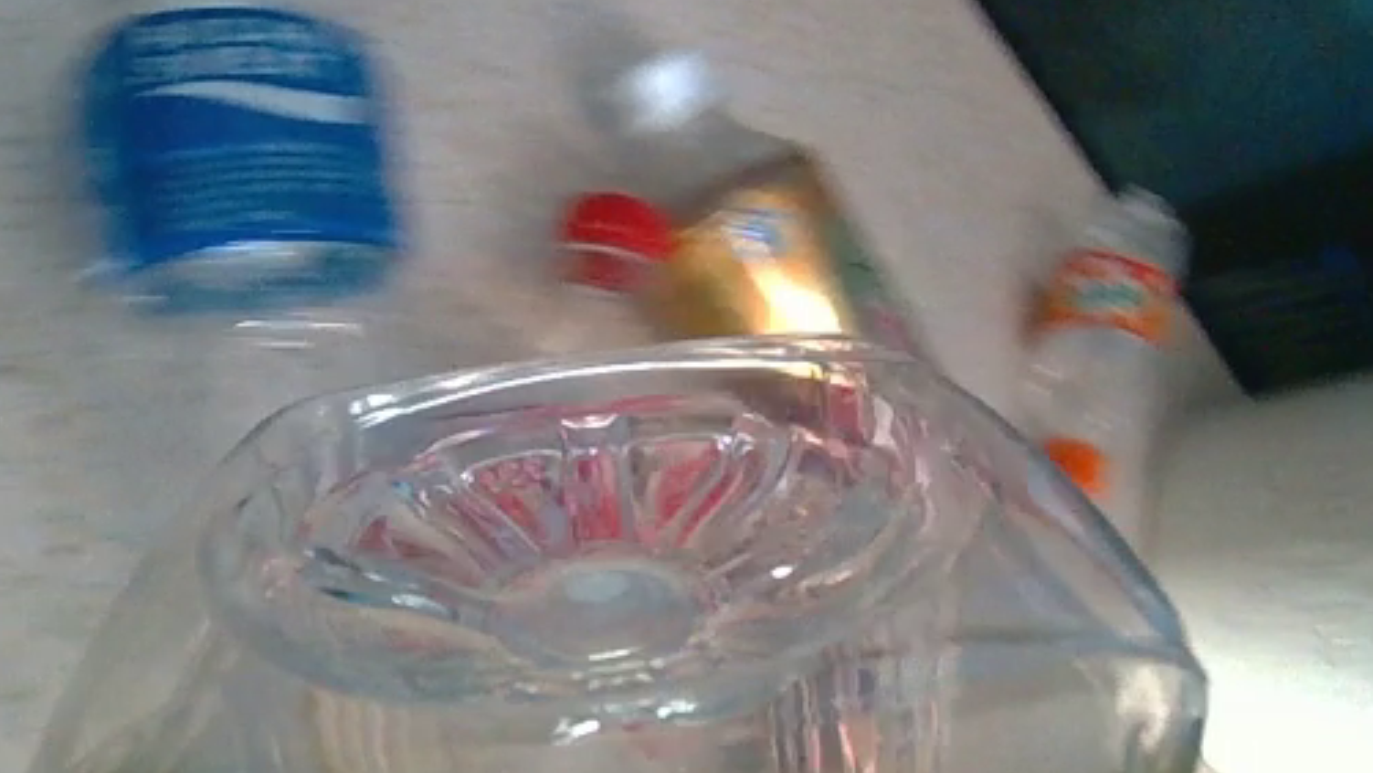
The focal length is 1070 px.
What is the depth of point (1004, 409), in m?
0.49
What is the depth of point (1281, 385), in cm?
72.9
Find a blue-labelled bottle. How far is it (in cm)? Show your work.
Pixel: (231, 105)
Edge pixels: (84, 101), (369, 61)
Span in the image = sqrt((369 - 84)^2 + (101 - 61)^2) = 288 px
Real span ≈ 5.3 cm
Distance = focal length * real span / span in the image = 1070 * 5.3 / 288 = 19.7 cm
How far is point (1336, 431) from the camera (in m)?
0.54
